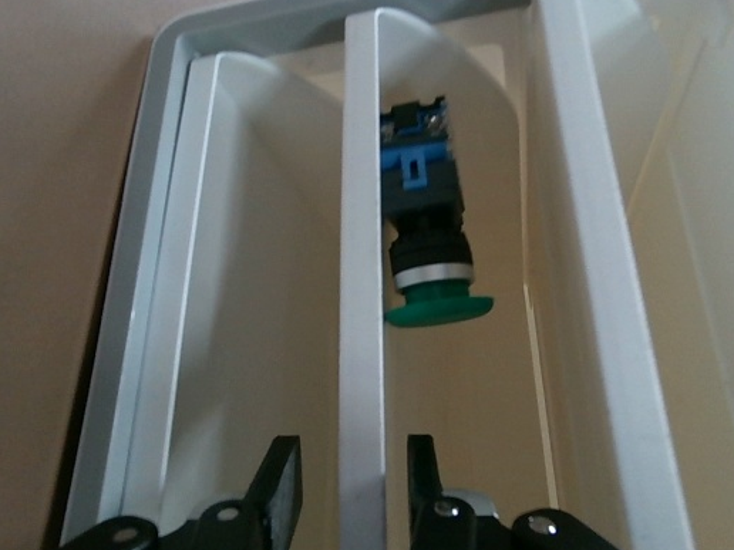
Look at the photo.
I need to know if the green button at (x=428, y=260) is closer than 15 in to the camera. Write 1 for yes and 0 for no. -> 1
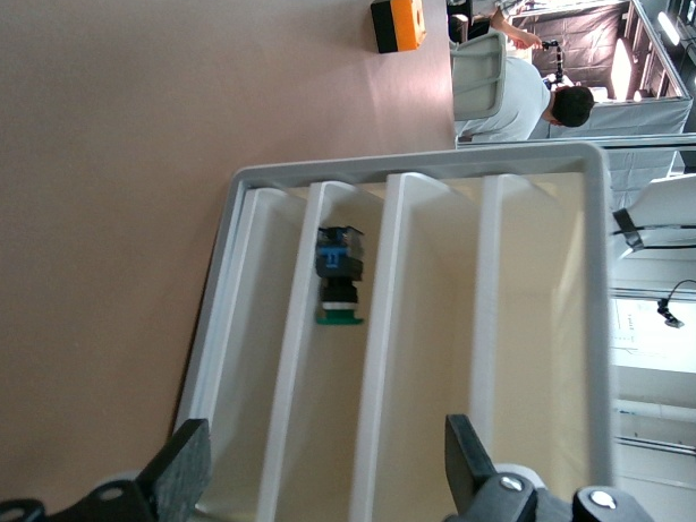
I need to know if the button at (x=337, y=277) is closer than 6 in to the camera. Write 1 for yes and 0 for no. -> 0
